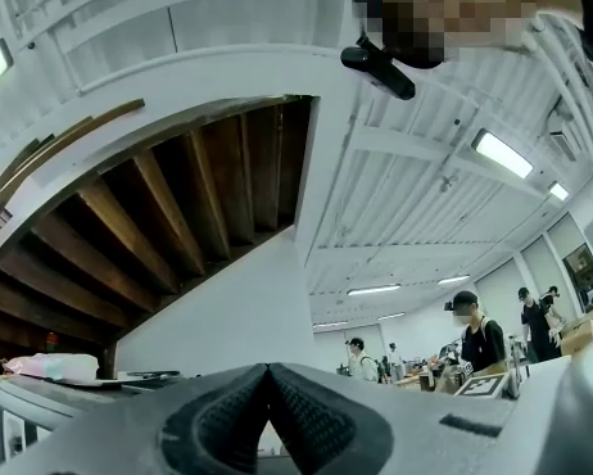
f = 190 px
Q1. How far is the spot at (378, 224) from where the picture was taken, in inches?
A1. approx. 100.4 inches

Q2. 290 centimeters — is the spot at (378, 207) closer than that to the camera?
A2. yes

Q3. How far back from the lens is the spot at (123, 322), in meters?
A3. approx. 1.118 meters

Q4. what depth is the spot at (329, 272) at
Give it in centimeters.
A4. approx. 343.9 centimeters

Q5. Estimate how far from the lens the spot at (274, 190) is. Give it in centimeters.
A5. approx. 155.5 centimeters

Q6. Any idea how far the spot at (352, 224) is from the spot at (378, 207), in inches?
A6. approx. 14.6 inches

